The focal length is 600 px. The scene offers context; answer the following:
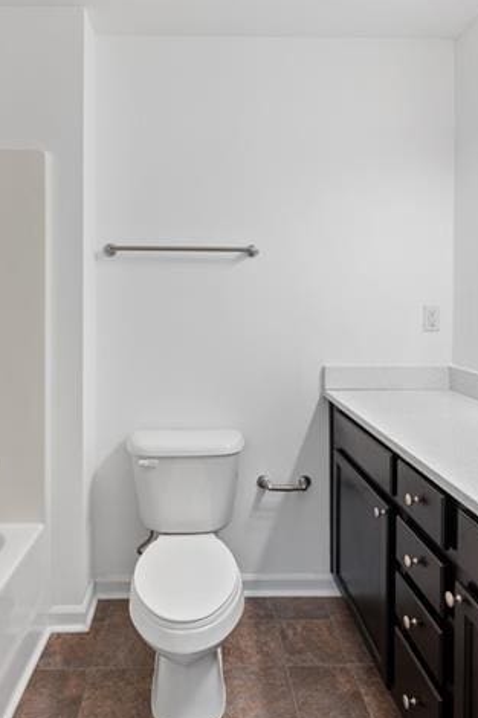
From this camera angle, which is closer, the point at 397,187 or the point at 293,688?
the point at 293,688

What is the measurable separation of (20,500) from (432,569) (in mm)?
1460

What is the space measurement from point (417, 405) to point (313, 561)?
86 cm

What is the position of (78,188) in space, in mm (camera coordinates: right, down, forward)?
(-601, -641, 2181)

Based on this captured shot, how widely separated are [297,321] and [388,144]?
0.84 meters

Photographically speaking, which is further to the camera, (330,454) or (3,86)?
(330,454)

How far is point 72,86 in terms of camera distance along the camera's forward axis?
2145 millimetres

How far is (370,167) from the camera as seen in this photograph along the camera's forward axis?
2.49 m

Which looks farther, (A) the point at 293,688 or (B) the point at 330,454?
(B) the point at 330,454

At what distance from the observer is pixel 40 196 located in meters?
2.12

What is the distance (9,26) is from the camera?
2.09 metres

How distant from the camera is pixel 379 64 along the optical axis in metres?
2.44

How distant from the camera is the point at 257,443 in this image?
2583 millimetres

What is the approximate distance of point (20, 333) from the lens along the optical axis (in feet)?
7.19

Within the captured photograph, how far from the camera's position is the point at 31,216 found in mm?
2133

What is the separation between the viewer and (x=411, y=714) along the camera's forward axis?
5.63ft

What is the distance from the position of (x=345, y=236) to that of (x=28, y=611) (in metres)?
1.83

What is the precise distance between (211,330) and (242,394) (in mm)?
296

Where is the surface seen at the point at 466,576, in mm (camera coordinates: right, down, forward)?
(479, 452, 1377)

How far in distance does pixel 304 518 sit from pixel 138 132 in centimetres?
175

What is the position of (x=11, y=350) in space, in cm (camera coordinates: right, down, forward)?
(-84, -4, 220)
